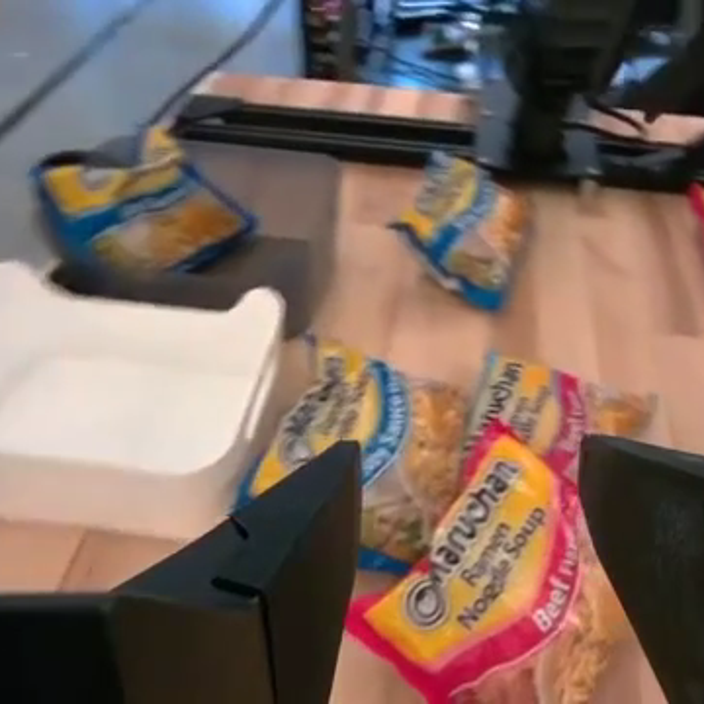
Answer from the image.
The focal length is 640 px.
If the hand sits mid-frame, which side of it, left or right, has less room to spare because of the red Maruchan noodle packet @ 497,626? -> right
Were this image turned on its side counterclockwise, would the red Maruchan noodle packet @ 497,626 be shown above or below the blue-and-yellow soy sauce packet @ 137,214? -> above
